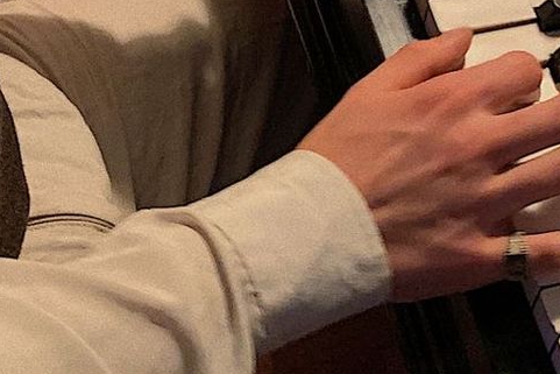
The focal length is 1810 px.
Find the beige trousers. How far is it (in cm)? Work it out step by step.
Position in the image: (146, 90)
Edge pixels: (20, 143), (292, 27)
Apparent size = √((292 − 20)² + (143 − 27)²) = 296 px
True size ≈ 17.1 cm
Distance from the camera = focal length × true size / apparent size = 1810 × 17.1 / 296 = 104.6 cm
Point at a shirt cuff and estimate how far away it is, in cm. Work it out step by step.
Position in the image: (302, 246)
Edge pixels: (262, 169), (339, 318)
Apparent size = √((339 − 262)² + (318 − 169)²) = 168 px
True size ≈ 7.7 cm
Distance from the camera = focal length × true size / apparent size = 1810 × 7.7 / 168 = 83.0 cm
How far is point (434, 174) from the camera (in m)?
0.838
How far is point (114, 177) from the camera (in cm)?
101.0
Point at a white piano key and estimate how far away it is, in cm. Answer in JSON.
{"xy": [526, 0], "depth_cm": 89.1}
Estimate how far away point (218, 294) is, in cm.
81.1
